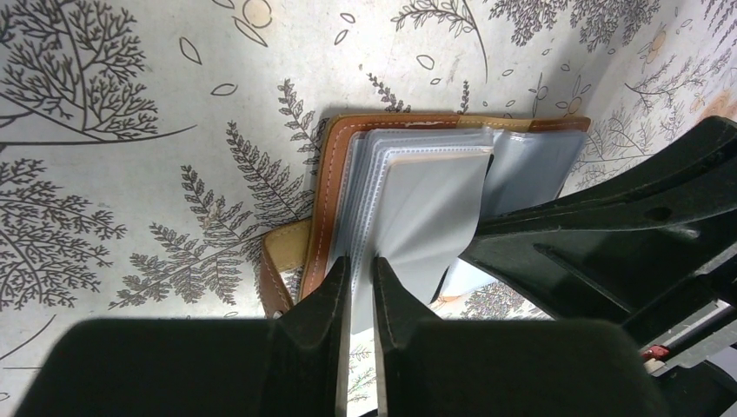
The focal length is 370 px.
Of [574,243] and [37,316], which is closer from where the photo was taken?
[37,316]

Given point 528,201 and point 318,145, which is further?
point 528,201

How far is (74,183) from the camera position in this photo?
0.094 metres

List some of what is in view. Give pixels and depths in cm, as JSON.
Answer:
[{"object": "grey sleeve", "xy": [426, 208], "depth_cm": 14.7}, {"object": "card holder", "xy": [324, 173], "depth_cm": 12.4}]

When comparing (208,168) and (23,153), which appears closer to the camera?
(23,153)

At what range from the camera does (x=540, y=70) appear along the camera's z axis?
161 mm

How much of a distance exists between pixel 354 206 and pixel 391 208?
0.046 feet

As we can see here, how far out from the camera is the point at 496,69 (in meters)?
0.147

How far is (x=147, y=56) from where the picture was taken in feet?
0.286

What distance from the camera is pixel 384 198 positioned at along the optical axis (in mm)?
131

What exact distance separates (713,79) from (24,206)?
1.233ft

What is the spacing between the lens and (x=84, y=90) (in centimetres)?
8.5

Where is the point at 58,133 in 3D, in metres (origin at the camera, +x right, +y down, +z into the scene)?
(-0.073, -0.019, 0.086)

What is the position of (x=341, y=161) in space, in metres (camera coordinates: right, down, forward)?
(-0.010, -0.017, 0.126)

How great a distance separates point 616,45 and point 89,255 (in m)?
0.232

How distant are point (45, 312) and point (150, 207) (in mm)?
44

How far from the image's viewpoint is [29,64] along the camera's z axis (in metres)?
0.078

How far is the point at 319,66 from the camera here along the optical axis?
4.32 inches
